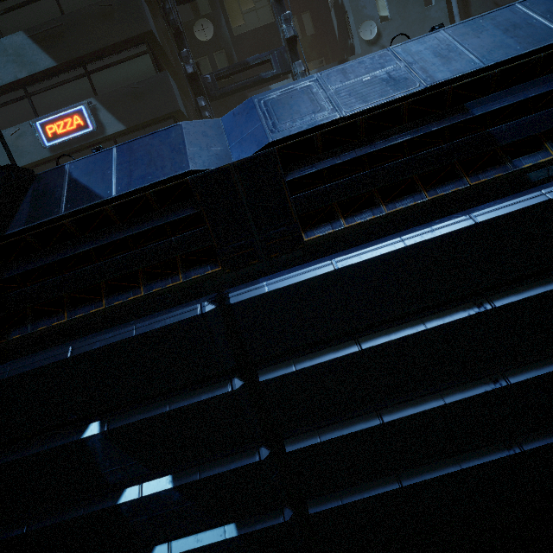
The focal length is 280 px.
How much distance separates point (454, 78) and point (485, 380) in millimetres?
3429

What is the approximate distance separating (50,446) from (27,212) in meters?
2.77

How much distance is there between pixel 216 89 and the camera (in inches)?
481

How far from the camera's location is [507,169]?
3156 mm

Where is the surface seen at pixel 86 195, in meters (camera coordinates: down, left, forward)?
(-0.96, 2.26, 3.29)

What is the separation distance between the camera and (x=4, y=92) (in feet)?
37.3

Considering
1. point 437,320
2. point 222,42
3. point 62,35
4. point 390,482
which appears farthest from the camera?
point 222,42

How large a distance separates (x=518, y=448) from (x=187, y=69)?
15384 millimetres

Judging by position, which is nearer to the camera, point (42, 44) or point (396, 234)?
point (396, 234)

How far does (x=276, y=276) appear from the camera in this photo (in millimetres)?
3035

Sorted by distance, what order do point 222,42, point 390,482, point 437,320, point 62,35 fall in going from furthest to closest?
point 222,42
point 62,35
point 390,482
point 437,320

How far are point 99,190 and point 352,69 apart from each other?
11.2ft

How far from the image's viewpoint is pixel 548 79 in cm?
304

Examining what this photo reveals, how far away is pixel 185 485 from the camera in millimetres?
3291

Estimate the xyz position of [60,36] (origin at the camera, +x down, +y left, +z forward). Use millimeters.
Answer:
(-9383, 8436, 10820)

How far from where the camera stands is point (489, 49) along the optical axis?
10.3ft

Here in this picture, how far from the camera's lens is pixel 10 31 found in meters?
11.1

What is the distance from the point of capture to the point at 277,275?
3.12m

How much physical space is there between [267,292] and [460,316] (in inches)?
83.1

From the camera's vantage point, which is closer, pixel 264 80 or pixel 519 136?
pixel 519 136

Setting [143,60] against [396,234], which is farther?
[143,60]

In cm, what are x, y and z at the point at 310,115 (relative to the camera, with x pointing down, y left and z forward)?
(-186, -39, 320)

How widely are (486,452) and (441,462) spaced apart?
537mm
